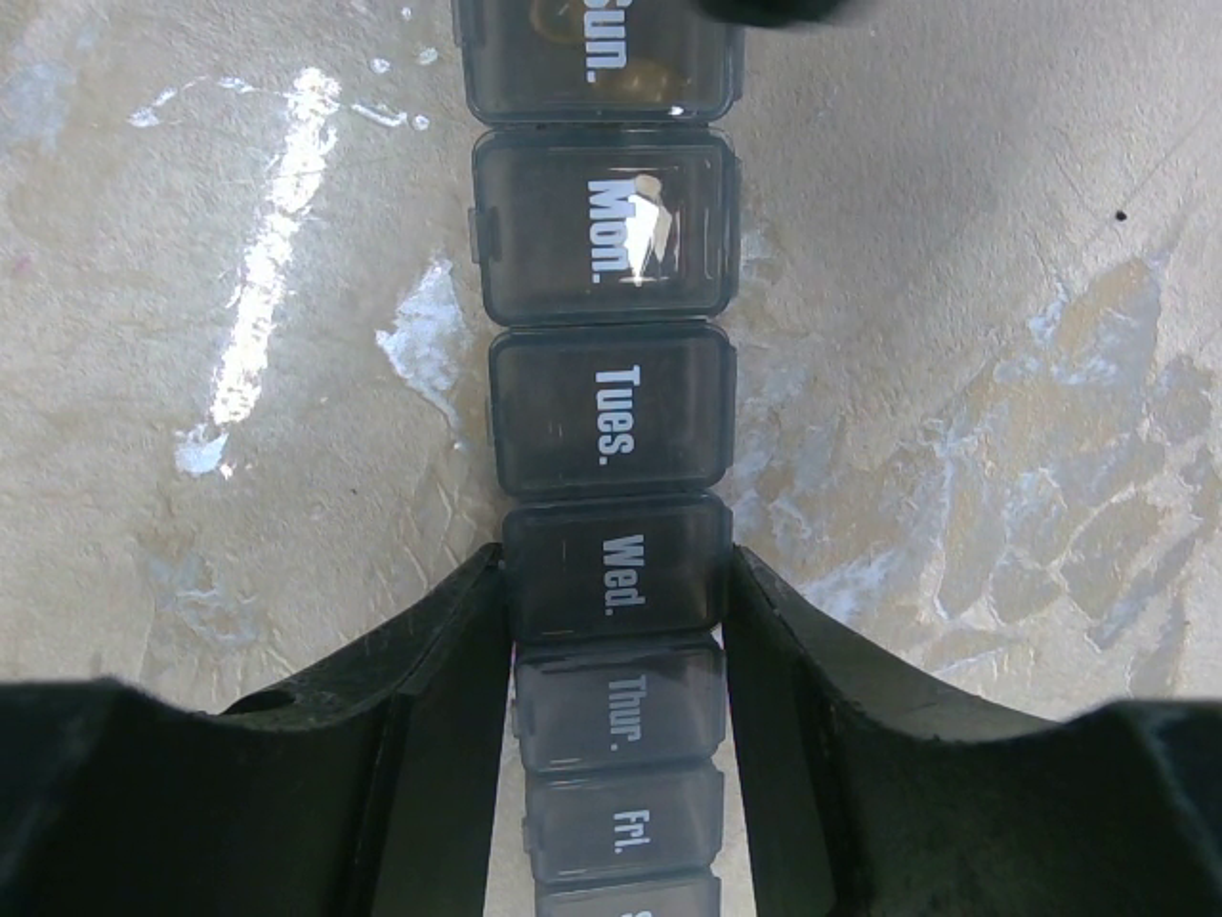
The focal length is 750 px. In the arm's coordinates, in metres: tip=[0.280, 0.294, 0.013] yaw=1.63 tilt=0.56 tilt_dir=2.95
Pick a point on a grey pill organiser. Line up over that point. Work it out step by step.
Grey pill organiser: pixel (596, 224)
Spot straight below the gripper: (619, 560)
Error right in the picture ≈ -0.006 m
Error up in the picture ≈ 0.063 m
Picture right, in the arm's axes = (cos(yaw), sin(yaw)) = (cos(1.63), sin(1.63)) = (-0.059, 0.998)
Picture up, in the arm's axes = (-sin(yaw), cos(yaw)) = (-0.998, -0.059)
Move = error right · picture right + error up · picture up = -0.006 · (-0.059, 0.998) + 0.063 · (-0.998, -0.059) = (-0.063, -0.010) m
Target = tip + move = (0.280, 0.294) + (-0.063, -0.010) = (0.217, 0.284) m
Length of the move = √((-0.063)² + (-0.010)²) = 0.064 m
Lined up already (within 0.02 m)? 0.064 ≥ 0.02, so no
